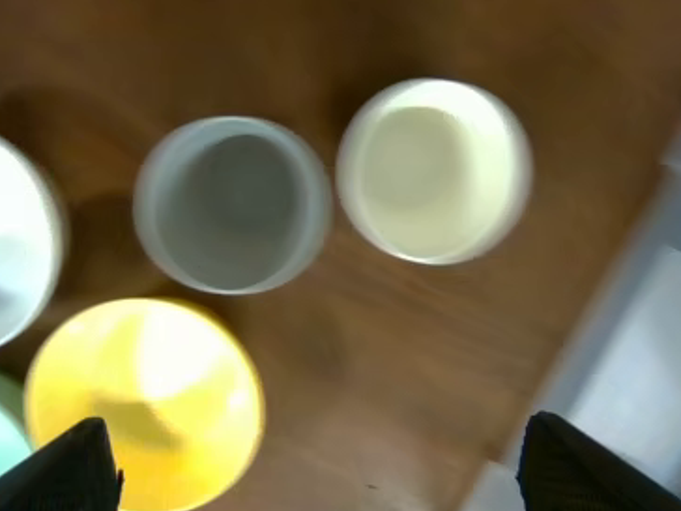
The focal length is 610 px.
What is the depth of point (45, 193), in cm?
29.7
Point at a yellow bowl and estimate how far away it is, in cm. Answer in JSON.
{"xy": [143, 364], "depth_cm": 35.6}
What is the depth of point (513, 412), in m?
0.37
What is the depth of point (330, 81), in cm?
33.6
